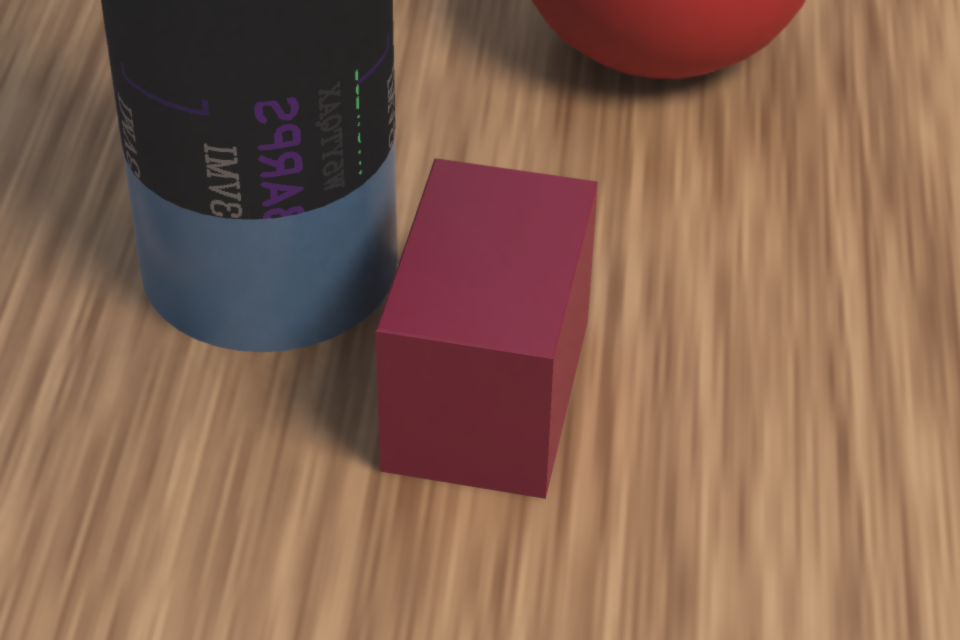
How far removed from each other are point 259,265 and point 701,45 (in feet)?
0.421

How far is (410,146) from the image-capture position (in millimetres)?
508

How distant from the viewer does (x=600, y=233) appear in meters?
0.486

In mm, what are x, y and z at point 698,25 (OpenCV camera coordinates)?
(52, -71, 489)

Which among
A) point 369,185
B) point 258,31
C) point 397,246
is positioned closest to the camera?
point 258,31

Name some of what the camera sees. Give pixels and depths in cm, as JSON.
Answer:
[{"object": "block", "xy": [485, 327], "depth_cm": 40.2}]

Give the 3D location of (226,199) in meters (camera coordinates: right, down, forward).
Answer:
(-0.053, -0.025, 0.425)

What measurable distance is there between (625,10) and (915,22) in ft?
0.333

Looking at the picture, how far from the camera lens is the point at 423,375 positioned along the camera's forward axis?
408mm

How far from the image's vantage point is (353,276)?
452mm

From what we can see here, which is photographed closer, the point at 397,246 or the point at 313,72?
the point at 313,72

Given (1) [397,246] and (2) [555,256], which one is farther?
(1) [397,246]

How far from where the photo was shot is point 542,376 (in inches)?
15.79

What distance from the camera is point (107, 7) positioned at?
0.410 meters

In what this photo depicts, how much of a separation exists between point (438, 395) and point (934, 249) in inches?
5.54

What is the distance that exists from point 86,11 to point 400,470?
7.31 inches

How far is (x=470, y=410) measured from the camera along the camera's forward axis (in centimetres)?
41.2

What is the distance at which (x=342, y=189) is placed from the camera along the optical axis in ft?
1.418
